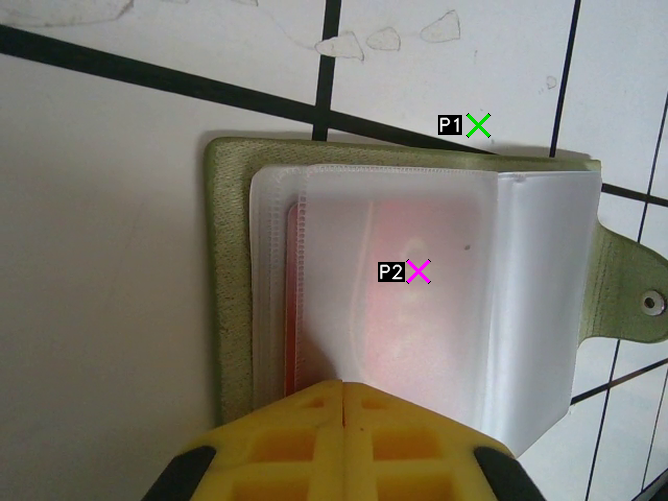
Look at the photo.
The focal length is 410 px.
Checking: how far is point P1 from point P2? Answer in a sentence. The direct distance between point P1 and point P2 works out to 5.1 cm.
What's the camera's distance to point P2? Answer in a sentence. Point P2 lies at roughly 10.2 cm from the camera.
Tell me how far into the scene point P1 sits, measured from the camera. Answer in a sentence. Relative to the camera, point P1 sits at a depth of 12.1 cm.
